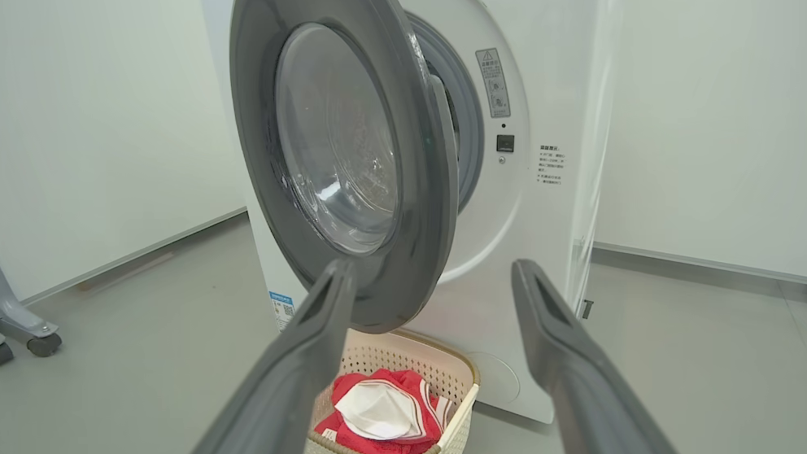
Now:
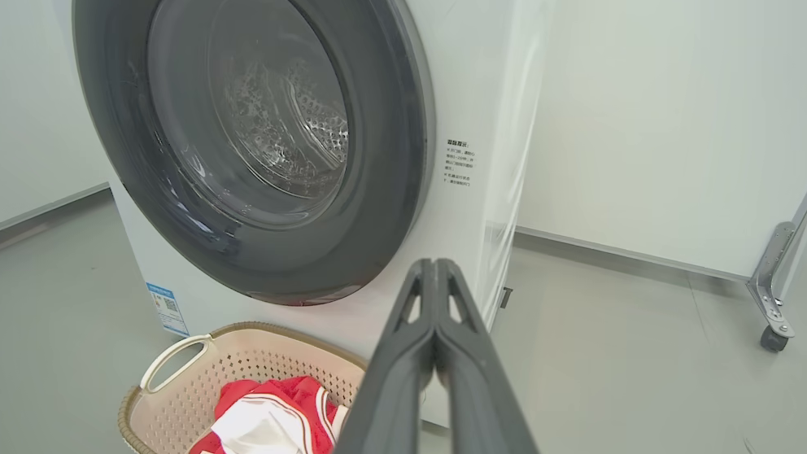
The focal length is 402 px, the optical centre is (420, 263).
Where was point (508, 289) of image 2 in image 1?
[588, 301]
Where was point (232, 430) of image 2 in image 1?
[354, 407]
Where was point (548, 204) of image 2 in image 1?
[625, 219]
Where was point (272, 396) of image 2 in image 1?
[385, 381]
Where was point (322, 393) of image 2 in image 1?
[424, 384]
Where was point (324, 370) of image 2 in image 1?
[425, 364]
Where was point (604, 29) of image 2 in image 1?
[672, 50]
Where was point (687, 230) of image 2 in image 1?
[776, 237]
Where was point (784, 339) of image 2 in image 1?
out of view
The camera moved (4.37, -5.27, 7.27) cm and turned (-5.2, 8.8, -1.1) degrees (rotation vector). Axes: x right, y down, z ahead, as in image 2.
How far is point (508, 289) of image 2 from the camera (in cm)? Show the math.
Same point in image 1: (588, 301)
Lens distortion: small
Without the rotation = (588, 301) rotated by (5.2, -8.8, 1.1) degrees = (518, 266)
Disparity in y = 266 - 289 = -23 px
Pixels from centre = 266 - 263 = 3 px
Depth = (focal length * move down - pixels from centre * move ahead) / disparity = (402 * (-5.27) - 3 * 7.27) / (-23) = (-2118.54 - 21.81) / (-23) = -2140.35 / (-23) = 93.1 cm
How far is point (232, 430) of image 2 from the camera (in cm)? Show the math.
Same point in image 1: (354, 407)
Lens distortion: small
Without the rotation = (354, 407) rotated by (5.2, -8.8, 1.1) degrees = (289, 370)
Disparity in y = 370 - 430 = -60 px
Pixels from centre = 370 - 263 = 107 px
Depth = (focal length * move down - pixels from centre * move ahead) / disparity = (402 * (-5.27) - 107 * 7.27) / (-60) = (-2118.54 - 777.89) / (-60) = -2896.43 / (-60) = 48.3 cm
